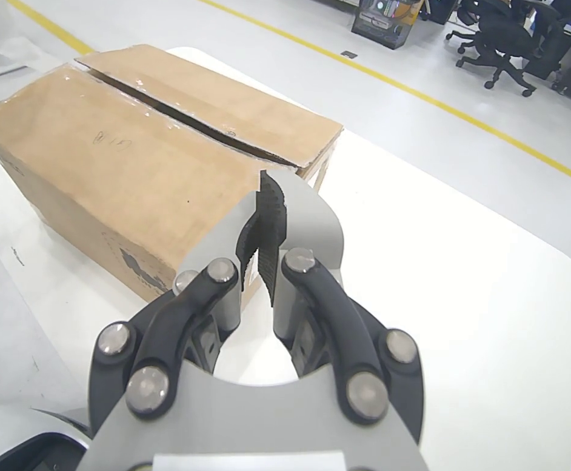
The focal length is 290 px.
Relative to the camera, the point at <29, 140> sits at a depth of 238 mm.
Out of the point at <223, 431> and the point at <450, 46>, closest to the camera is the point at <223, 431>.
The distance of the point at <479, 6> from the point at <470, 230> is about 3188 mm.
